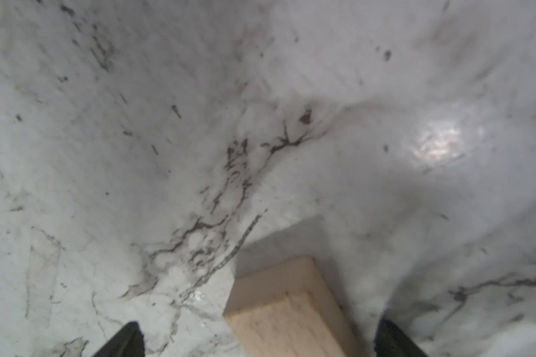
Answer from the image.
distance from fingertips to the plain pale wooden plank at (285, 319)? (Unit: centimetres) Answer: 2.1 centimetres
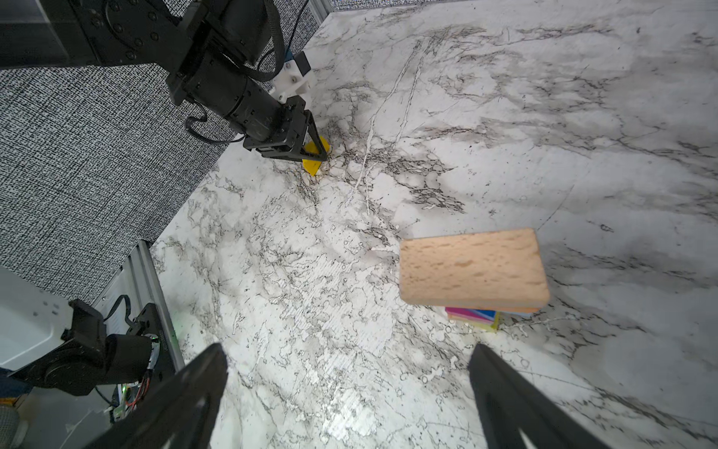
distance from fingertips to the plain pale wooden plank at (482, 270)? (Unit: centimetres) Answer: 6.7 centimetres
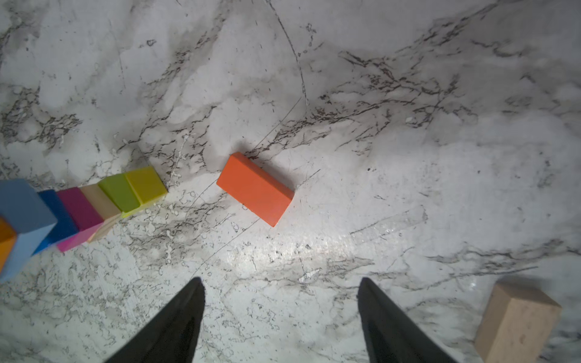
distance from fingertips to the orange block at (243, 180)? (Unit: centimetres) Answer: 9.0 centimetres
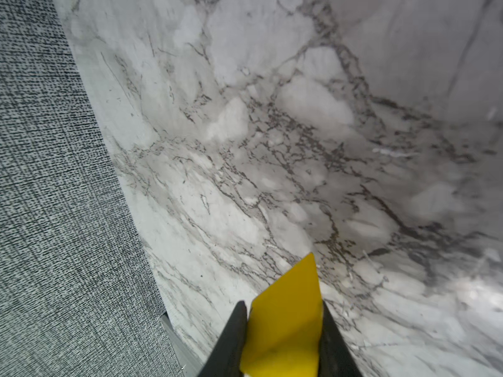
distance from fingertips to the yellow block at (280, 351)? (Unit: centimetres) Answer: 2.6 centimetres
